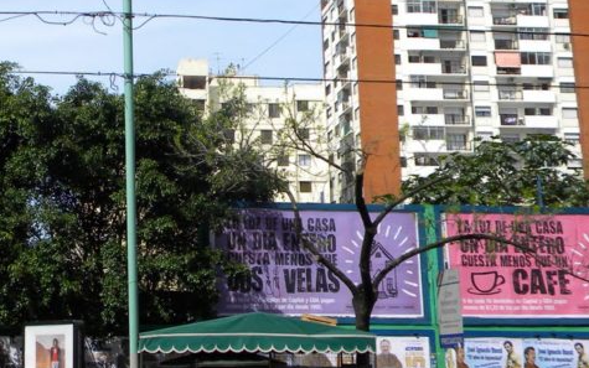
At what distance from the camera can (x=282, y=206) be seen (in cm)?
2238

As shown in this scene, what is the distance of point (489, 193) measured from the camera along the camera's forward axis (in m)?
24.6

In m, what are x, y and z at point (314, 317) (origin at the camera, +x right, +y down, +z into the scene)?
(0.36, 2.64, 20.47)

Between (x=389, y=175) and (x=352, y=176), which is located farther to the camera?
(x=389, y=175)

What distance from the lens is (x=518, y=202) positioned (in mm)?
26205

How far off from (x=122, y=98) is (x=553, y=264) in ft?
33.2

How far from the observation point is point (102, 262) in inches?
776

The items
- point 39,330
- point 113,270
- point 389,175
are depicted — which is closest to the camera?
point 39,330

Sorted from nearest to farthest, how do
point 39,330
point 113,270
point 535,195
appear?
point 39,330 < point 113,270 < point 535,195

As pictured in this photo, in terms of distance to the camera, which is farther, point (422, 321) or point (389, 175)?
point (389, 175)

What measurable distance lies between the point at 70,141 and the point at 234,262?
4328 mm

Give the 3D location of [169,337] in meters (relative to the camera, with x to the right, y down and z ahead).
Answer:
(-2.01, 2.47, 16.32)

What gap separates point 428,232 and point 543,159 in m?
13.5

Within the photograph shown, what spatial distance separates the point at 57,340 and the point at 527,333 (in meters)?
11.1

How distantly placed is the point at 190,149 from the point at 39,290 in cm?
420

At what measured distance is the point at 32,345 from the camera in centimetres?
1585

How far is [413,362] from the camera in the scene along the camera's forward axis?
22.2 m

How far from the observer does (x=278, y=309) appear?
21.9m

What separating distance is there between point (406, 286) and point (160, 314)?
565 centimetres

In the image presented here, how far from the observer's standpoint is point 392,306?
884 inches

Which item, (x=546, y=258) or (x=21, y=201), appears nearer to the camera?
(x=21, y=201)

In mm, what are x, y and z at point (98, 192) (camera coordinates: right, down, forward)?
(-3998, 187, 20518)

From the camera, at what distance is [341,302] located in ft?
74.0
